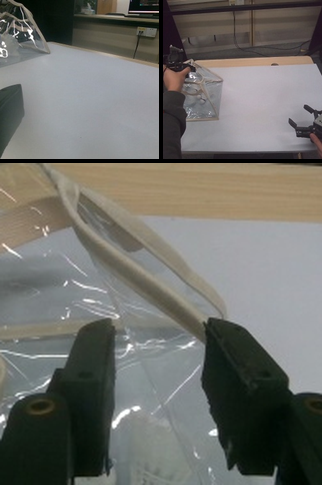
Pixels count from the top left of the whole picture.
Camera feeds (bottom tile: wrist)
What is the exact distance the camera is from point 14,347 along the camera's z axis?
267 mm

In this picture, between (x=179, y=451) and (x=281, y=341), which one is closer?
(x=179, y=451)

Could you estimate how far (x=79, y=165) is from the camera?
0.377 metres

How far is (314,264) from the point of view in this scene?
0.371m

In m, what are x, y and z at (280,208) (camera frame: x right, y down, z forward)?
(0.134, -0.132, 0.421)

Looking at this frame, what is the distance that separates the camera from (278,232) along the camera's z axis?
0.375m

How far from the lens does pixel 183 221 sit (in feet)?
1.156

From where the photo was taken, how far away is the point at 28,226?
9.23 inches

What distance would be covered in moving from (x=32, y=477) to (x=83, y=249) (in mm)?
281

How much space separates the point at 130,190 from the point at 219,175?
0.110 m

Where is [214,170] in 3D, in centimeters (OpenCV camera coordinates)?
(6.0, -17.8, 42.1)

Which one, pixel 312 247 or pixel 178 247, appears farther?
pixel 312 247

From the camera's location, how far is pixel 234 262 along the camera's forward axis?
1.143ft

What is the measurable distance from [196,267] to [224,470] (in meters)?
0.176

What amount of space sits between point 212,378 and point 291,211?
15.06 inches

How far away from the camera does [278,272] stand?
0.356m

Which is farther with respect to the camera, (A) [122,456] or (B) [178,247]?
(B) [178,247]

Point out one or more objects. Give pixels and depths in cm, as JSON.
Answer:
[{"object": "shuttlecock", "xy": [155, 470], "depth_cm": 24.6}]
